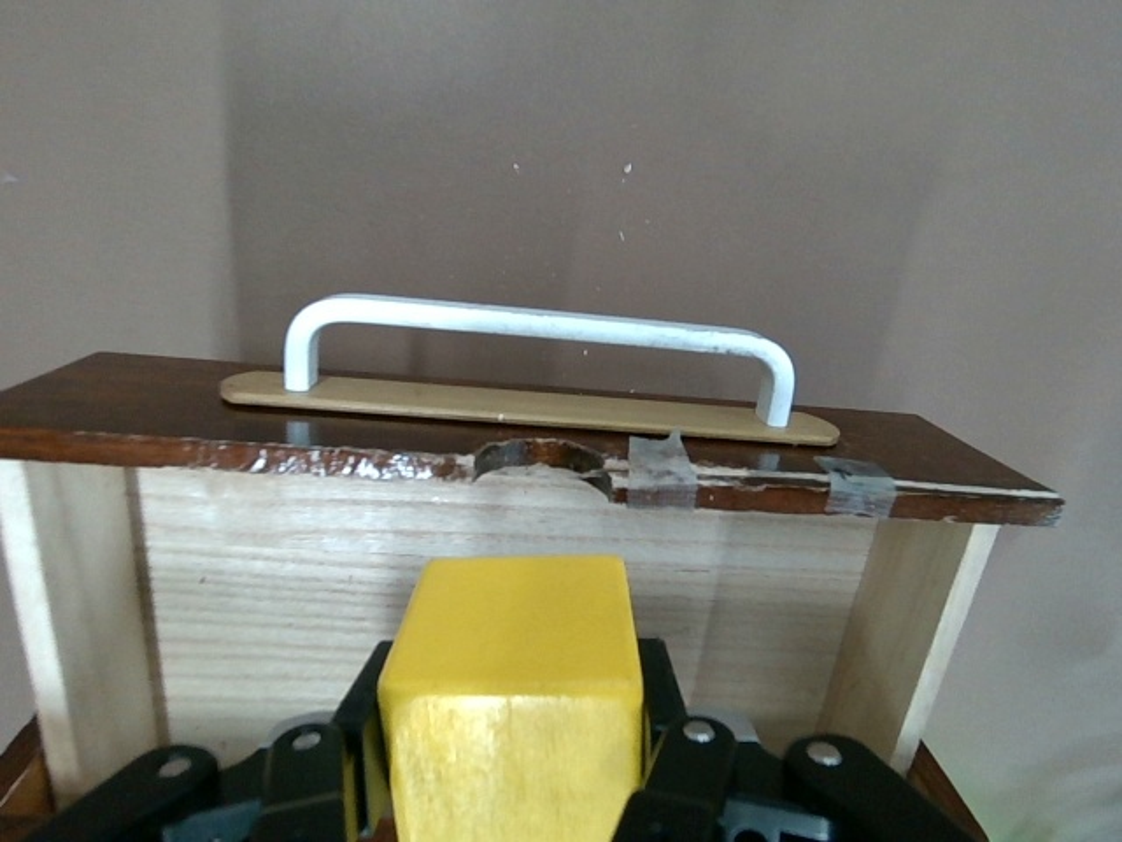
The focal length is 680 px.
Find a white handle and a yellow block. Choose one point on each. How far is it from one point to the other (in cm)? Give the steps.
White handle: at (388, 311), depth ≈ 21.0 cm
Yellow block: at (512, 676), depth ≈ 12.5 cm
Gap across the image ≈ 9.3 cm
Depth gap = 21.0 - 12.5 = 8.5 cm
Straight-line distance = √(gap across the image² + depth gap²) = √(9.3² + 8.5²) = 12.6 cm
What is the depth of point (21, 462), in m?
0.197
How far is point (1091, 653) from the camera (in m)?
0.495
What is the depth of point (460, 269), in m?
0.350
